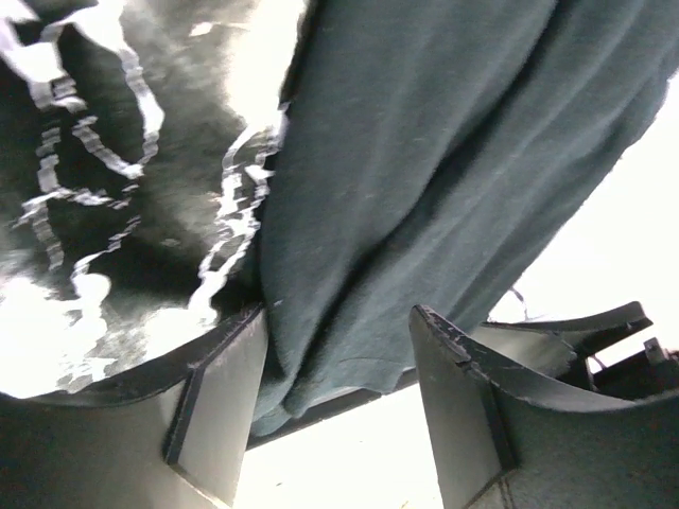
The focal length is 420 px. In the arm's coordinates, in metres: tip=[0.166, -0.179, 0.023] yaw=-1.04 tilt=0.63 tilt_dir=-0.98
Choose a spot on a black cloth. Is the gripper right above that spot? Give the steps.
Black cloth: at (458, 124)
Where the gripper would land: (322, 296)
Error right in the picture ≈ 0.056 m
Error up in the picture ≈ 0.052 m
Picture right, in the arm's axes = (cos(yaw), sin(yaw)) = (cos(-1.04), sin(-1.04)) = (0.506, -0.862)
Picture up, in the arm's axes = (-sin(yaw), cos(yaw)) = (0.862, 0.506)
Move = error right · picture right + error up · picture up = 0.056 · (0.506, -0.862) + 0.052 · (0.862, 0.506) = (0.073, -0.022) m
Target = tip + move = (0.166, -0.179) + (0.073, -0.022) = (0.239, -0.201) m
Length of the move = √(0.073² + (-0.022)²) = 0.076 m
Lined up (within 0.02 m)? 0.076 ≥ 0.02, so no
